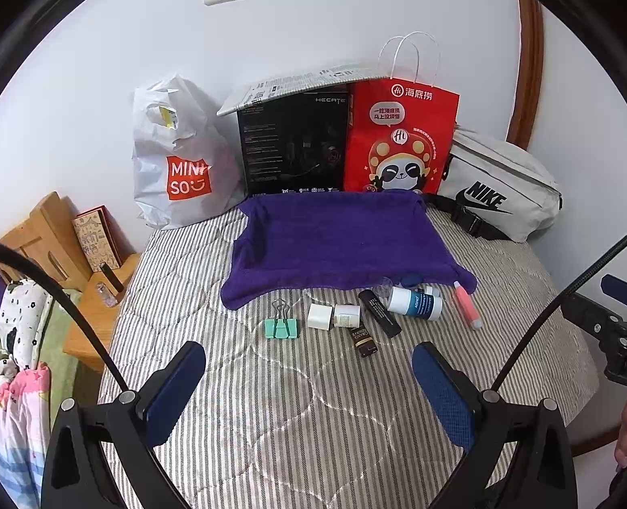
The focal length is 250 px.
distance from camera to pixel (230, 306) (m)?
0.336
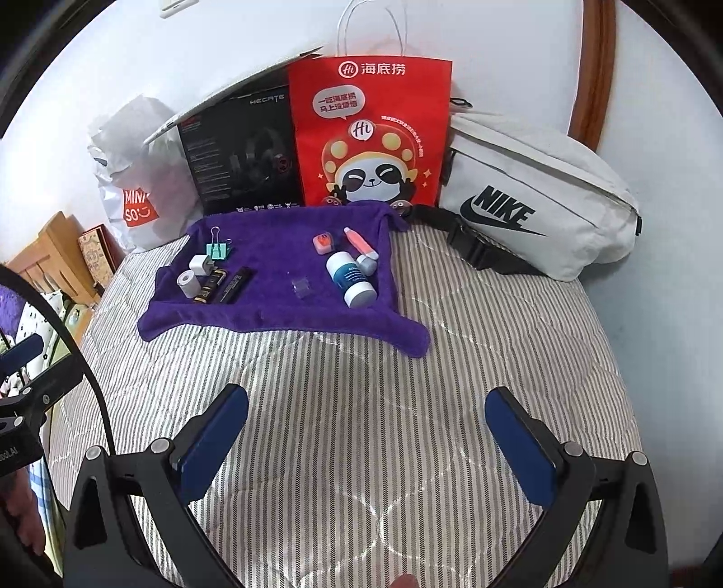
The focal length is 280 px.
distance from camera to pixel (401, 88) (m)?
0.299
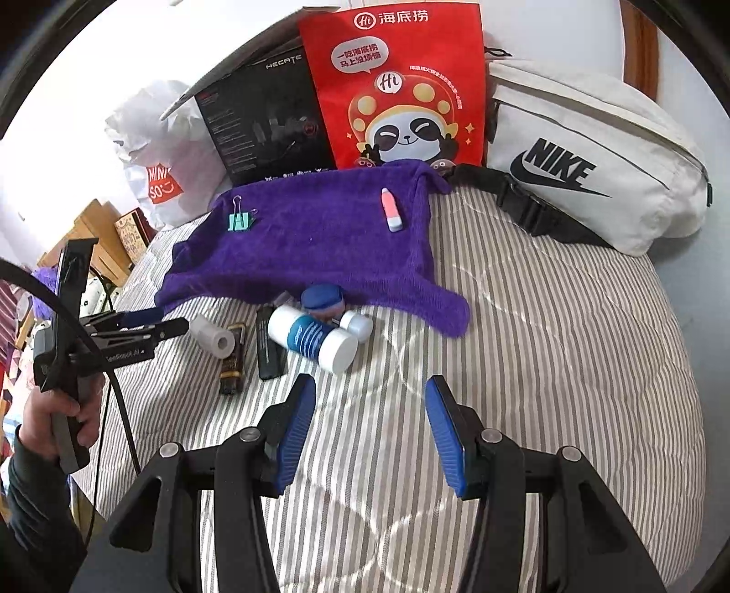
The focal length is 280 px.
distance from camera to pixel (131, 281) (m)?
0.405
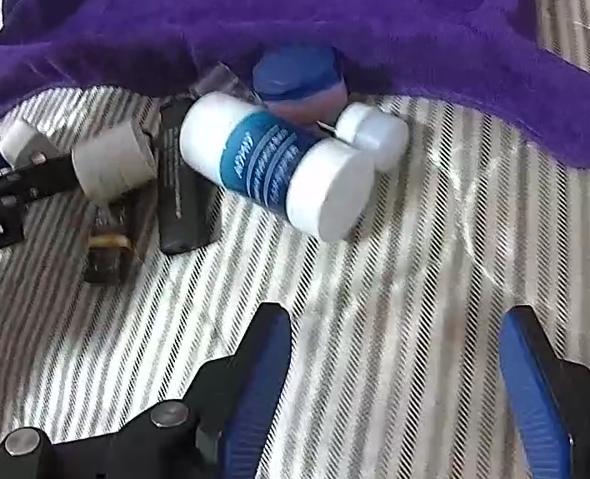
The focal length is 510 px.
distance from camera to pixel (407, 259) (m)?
0.186
